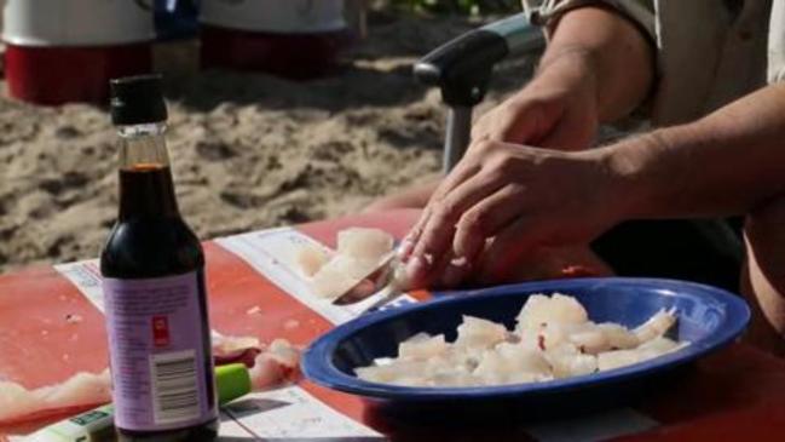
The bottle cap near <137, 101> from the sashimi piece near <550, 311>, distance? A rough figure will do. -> around 1 foot
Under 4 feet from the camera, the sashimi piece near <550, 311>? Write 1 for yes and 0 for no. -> 0
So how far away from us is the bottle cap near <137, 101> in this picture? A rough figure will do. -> around 5 feet
